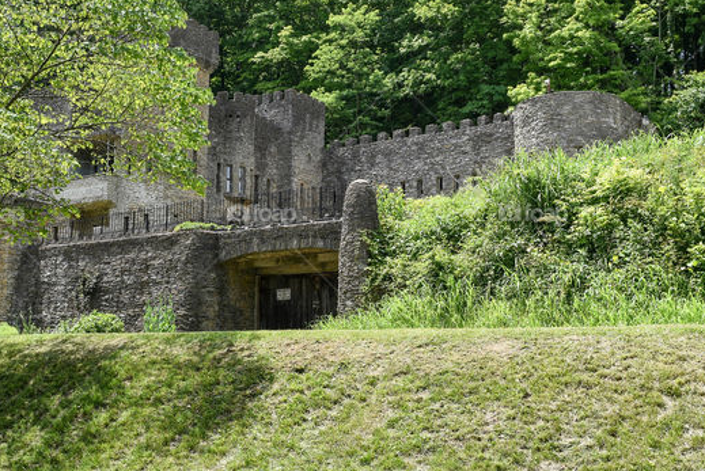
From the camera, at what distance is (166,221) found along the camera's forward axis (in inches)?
914

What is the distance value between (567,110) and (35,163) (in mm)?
17081

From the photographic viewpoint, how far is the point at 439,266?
15.0 metres

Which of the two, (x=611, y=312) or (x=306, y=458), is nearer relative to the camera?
(x=306, y=458)

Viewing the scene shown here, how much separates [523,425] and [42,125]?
9.23m

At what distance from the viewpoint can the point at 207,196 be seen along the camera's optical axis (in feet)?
104

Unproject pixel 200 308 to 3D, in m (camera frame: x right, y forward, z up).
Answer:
(-3.39, 19.20, -1.63)

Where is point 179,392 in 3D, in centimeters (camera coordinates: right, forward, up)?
(-227, 1131, -208)

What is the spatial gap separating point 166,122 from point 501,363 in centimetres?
631

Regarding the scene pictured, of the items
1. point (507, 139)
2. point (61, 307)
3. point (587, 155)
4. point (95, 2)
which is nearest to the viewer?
point (95, 2)

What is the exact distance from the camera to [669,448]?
315 inches

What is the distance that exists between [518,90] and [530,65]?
353 centimetres

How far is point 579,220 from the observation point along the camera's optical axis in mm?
14250

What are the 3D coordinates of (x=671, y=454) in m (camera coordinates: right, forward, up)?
(2.70, 7.92, -1.88)

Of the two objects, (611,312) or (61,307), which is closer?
(611,312)

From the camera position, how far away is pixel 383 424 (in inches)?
368

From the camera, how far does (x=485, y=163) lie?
1230 inches

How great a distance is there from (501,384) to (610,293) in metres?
3.91

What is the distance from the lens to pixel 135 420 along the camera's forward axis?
35.8ft

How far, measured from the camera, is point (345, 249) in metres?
16.1

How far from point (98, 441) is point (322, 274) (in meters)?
9.68

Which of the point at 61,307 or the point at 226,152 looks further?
the point at 226,152

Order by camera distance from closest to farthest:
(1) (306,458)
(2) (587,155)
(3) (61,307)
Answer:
(1) (306,458), (2) (587,155), (3) (61,307)
